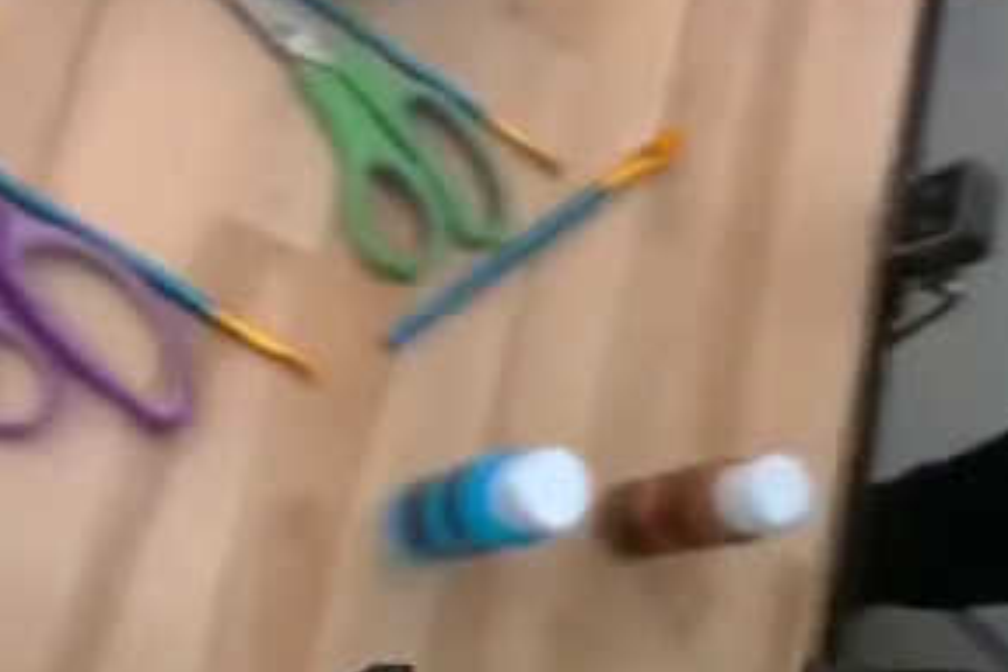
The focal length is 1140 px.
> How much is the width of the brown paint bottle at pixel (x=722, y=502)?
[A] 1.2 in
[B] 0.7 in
[A] 1.2 in
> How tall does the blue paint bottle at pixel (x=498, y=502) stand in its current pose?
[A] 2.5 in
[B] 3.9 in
[B] 3.9 in
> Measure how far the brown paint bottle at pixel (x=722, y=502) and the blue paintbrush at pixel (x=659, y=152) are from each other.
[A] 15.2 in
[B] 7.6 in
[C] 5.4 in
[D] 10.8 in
[B] 7.6 in
